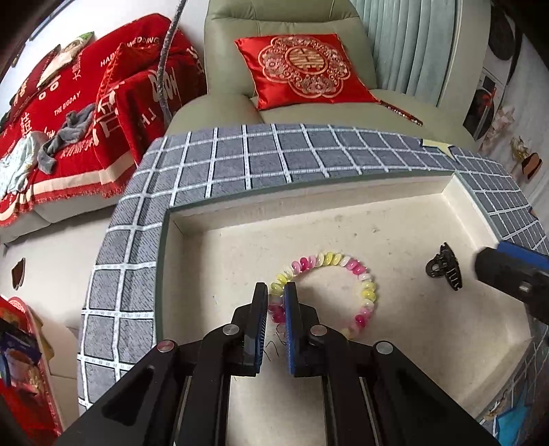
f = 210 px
Measured from the camera, the farther of the point at [156, 164] and the cream tray seen at [308, 205] is the point at [156, 164].
From the lens, the point at [371, 308] is about 12 centimeters away.
The z-distance from the camera to the point at [305, 379] is 10 centimeters.
